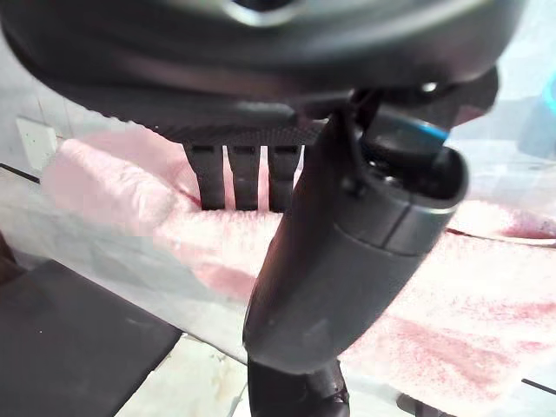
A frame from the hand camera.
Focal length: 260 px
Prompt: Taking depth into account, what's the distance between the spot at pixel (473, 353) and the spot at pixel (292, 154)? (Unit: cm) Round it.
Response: 17

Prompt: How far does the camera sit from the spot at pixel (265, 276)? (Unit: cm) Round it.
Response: 9

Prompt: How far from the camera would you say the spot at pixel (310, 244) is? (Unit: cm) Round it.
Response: 6

